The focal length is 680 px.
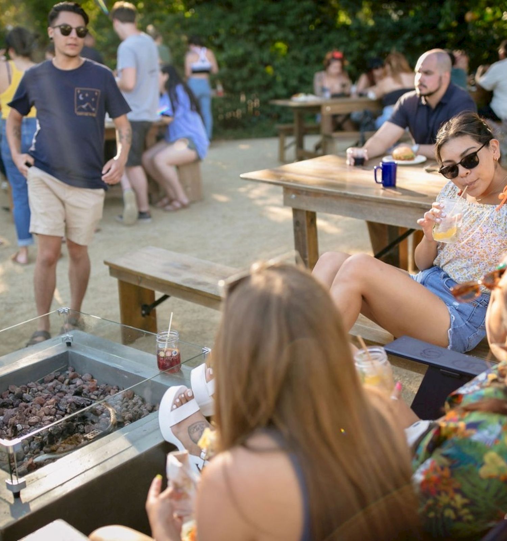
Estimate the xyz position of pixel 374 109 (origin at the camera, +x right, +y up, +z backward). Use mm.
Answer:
(1547, 2060, -8688)

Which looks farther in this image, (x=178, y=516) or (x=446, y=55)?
(x=446, y=55)

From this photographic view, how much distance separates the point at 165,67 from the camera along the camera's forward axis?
23.4 ft

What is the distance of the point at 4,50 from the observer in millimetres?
5922

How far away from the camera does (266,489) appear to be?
124cm

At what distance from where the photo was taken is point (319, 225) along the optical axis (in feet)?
20.6

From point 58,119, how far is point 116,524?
2342mm

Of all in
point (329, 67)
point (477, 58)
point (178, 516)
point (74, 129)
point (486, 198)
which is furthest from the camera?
point (477, 58)

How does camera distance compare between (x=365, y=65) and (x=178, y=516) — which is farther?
(x=365, y=65)

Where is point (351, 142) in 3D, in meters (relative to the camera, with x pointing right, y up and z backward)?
(1.53, 2.01, -10.70)

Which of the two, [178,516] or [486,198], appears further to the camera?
[486,198]

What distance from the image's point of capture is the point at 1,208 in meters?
7.35

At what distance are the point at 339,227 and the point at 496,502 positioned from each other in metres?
4.87

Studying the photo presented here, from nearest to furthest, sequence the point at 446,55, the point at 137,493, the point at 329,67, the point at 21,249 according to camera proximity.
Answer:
1. the point at 137,493
2. the point at 446,55
3. the point at 21,249
4. the point at 329,67

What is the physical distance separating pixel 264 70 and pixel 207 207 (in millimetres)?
7062

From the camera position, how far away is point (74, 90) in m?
3.72

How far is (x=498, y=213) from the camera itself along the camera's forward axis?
2.76 metres

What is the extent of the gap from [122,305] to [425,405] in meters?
2.29

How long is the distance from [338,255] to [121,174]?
158cm

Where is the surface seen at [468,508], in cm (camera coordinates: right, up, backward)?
(46, -50, -144)

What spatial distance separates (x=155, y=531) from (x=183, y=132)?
19.7 ft

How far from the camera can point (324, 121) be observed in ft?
28.1

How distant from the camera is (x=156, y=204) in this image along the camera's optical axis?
7395 millimetres
